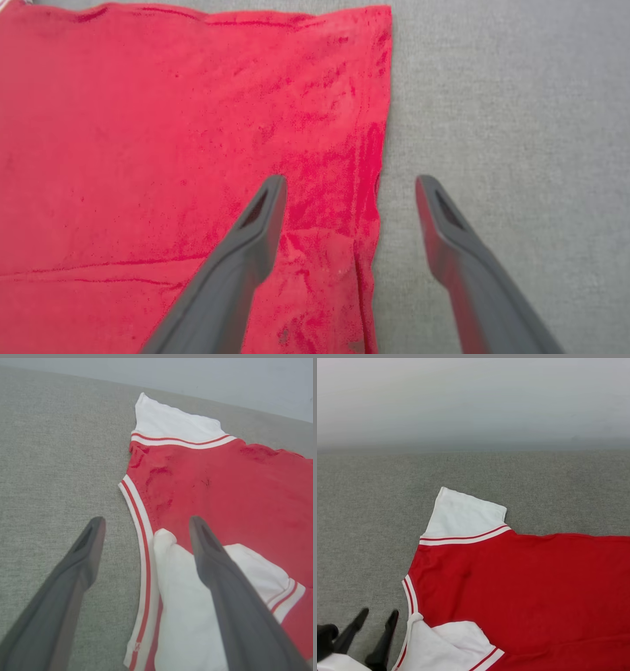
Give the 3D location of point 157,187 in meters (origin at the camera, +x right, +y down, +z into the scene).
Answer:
(-0.090, 0.006, 0.196)

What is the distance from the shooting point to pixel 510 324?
6.1cm

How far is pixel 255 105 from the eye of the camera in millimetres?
206

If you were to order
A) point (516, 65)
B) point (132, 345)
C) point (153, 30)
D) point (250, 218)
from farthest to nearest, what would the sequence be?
point (153, 30)
point (516, 65)
point (132, 345)
point (250, 218)

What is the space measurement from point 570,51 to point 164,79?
0.901 feet

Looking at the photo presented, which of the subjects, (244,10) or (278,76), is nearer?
(278,76)

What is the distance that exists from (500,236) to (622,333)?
0.07 metres

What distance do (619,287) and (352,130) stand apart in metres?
0.17

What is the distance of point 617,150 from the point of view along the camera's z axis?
17.8 cm

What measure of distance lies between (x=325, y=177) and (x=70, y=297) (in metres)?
0.15

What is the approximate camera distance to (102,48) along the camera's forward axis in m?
0.24

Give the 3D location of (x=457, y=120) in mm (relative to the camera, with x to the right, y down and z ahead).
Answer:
(87, -35, 193)

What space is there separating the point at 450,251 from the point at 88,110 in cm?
23.5

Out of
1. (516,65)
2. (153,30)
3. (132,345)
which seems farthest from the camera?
(153,30)

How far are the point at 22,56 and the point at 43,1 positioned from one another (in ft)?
0.21

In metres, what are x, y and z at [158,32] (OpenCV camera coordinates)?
(-0.109, -0.101, 0.235)

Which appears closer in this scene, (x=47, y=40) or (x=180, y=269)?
(x=180, y=269)

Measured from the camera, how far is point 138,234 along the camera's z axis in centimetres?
18.9

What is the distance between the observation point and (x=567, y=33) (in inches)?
8.27

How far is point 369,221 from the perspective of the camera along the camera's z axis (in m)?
0.18

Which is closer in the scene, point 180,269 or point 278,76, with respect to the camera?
point 180,269

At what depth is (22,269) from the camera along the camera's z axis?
19.6cm

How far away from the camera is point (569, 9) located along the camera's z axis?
0.717ft
